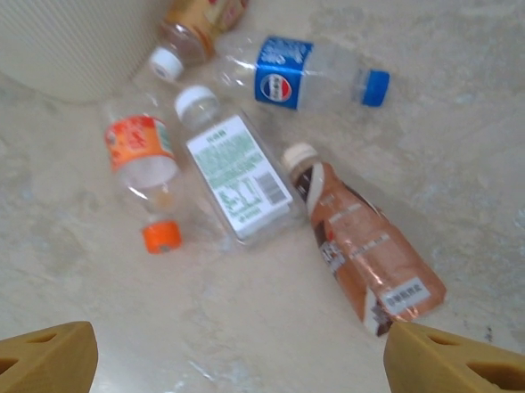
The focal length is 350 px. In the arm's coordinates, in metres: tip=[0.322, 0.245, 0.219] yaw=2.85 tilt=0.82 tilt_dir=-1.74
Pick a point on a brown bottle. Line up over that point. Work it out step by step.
Brown bottle: pixel (389, 285)
Where the gripper would land: (272, 338)
Gap right in the picture ≈ 0.079 m
Gap up in the picture ≈ 0.033 m
Picture right, in the arm's axes = (cos(yaw), sin(yaw)) = (cos(2.85), sin(2.85)) = (-0.958, 0.287)
Picture up, in the arm's axes = (-sin(yaw), cos(yaw)) = (-0.287, -0.958)
Move = gap right * picture right + gap up * picture up = 0.079 * (-0.958, 0.287) + 0.033 * (-0.287, -0.958) = (-0.085, -0.009) m
New position = tip + move = (0.322, 0.245) + (-0.085, -0.009) = (0.237, 0.236) m
Length of the move = sqrt((-0.085)^2 + (-0.009)^2) = 0.085 m
Already lined up (within 0.02 m)? 0.085 >= 0.02, so no
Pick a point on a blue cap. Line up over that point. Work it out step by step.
Blue cap: pixel (379, 79)
Where the gripper would land: (272, 338)
Gap right in the picture ≈ 0.098 m
Gap up in the picture ≈ 0.208 m
Picture right, in the arm's axes = (cos(yaw), sin(yaw)) = (cos(2.85), sin(2.85)) = (-0.958, 0.287)
Picture up, in the arm's axes = (-sin(yaw), cos(yaw)) = (-0.287, -0.958)
Move = gap right * picture right + gap up * picture up = 0.098 * (-0.958, 0.287) + 0.208 * (-0.287, -0.958) = (-0.154, -0.171) m
New position = tip + move = (0.322, 0.245) + (-0.154, -0.171) = (0.168, 0.074) m
Length of the move = sqrt((-0.154)^2 + (-0.171)^2) = 0.230 m
Already lined up (within 0.02 m)? 0.230 >= 0.02, so no
